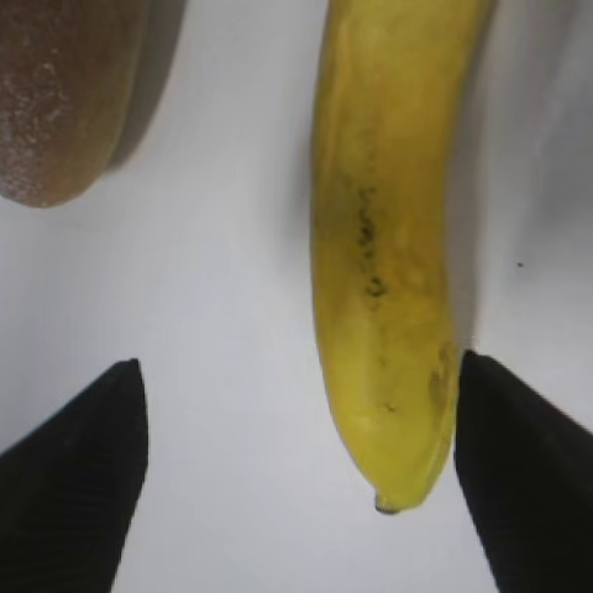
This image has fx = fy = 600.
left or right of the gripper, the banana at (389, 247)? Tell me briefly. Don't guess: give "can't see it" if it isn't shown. Right, as far as I can tell.
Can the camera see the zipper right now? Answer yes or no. no
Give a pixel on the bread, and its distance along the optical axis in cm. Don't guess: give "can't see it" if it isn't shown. (32, 100), 14 cm
